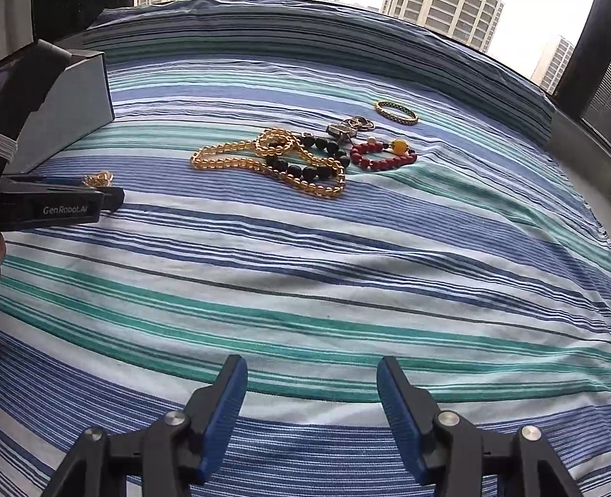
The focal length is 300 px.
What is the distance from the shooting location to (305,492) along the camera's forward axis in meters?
0.10

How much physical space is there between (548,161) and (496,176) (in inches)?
12.60

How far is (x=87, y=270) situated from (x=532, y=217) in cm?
44.3

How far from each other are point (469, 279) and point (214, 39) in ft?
2.08

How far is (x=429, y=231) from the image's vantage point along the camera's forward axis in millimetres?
231

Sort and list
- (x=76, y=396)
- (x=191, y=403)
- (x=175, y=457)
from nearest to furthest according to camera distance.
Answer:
(x=175, y=457) → (x=191, y=403) → (x=76, y=396)

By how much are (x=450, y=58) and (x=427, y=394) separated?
649mm

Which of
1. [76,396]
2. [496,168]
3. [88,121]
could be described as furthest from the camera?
[496,168]

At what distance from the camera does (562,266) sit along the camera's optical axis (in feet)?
0.79

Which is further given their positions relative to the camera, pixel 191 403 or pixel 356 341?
pixel 356 341

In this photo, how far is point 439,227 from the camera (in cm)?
23.6

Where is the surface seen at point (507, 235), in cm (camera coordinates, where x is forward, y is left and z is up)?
(24.8, -20.3, 1.9)

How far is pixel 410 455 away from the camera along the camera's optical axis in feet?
0.22

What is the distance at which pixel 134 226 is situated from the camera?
0.635 ft

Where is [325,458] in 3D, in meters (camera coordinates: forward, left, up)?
(0.117, -0.009, -0.102)

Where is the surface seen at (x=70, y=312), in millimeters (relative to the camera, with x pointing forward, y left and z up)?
(143, 153, -36)

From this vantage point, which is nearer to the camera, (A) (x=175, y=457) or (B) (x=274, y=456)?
(A) (x=175, y=457)

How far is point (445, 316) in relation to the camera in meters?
0.18

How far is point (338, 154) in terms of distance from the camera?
0.27 metres

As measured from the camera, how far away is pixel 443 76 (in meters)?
0.50

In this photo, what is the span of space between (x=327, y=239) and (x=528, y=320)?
18.1 centimetres

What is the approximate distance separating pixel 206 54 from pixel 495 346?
0.68 metres

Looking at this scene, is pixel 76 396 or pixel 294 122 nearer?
pixel 76 396
